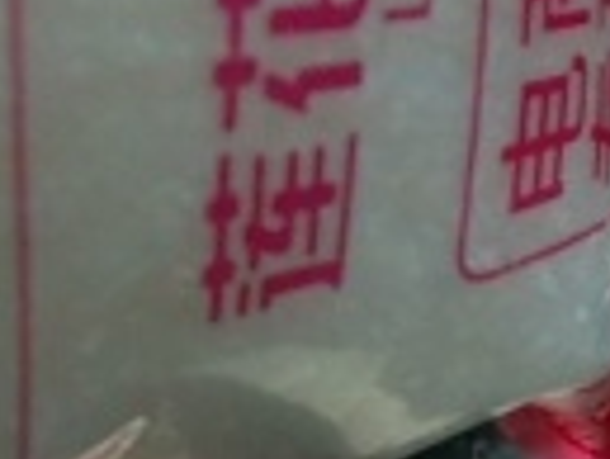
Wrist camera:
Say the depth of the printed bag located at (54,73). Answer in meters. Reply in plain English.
0.052 meters from the camera.
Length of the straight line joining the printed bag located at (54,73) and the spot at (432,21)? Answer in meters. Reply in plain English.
Close to 0.022 meters.
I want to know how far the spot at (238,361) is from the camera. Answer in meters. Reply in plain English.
Roughly 0.065 meters from the viewpoint.
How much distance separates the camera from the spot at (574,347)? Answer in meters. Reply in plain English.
Approximately 0.079 meters.
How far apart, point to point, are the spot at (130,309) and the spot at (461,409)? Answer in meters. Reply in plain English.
My estimate is 0.029 meters.
